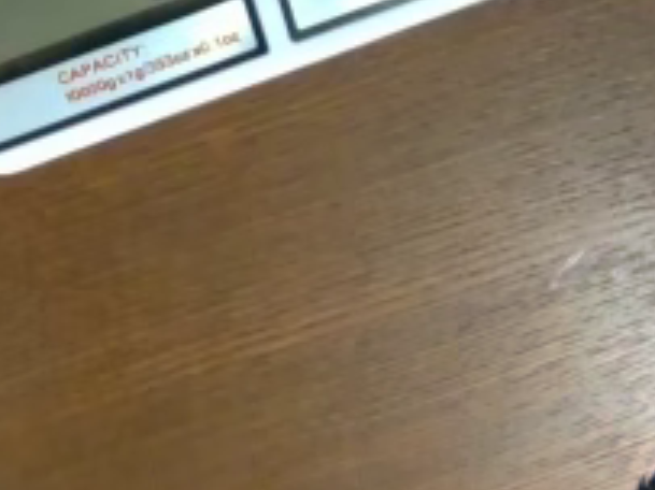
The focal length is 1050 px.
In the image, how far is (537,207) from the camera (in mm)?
276

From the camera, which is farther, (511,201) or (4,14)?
(511,201)

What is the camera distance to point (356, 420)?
0.283 m

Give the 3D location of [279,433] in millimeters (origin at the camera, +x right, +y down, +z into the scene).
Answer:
(-14, 48, 278)

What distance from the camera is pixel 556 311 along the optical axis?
28.7cm

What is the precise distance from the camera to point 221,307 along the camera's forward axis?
26.3cm

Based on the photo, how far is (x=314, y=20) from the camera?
229 millimetres

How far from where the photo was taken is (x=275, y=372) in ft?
0.895

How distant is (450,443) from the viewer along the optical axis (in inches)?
11.49

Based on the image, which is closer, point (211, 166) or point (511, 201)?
point (211, 166)

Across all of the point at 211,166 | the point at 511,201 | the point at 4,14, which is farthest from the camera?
the point at 511,201

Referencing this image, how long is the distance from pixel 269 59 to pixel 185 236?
5.1cm

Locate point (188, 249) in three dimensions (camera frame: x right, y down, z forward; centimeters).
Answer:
(-3.5, 0.1, 25.6)

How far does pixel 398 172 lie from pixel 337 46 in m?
0.042

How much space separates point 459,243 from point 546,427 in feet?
0.195

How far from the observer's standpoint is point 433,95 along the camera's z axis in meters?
0.260

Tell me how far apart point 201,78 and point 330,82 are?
37mm

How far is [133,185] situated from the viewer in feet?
0.812

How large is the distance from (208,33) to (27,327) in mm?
87

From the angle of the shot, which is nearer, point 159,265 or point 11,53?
point 11,53

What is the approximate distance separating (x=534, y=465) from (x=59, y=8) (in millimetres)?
178

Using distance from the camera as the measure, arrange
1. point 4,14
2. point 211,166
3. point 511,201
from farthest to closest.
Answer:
point 511,201 > point 211,166 > point 4,14

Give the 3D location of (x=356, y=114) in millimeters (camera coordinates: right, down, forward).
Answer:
(6, -32, 256)
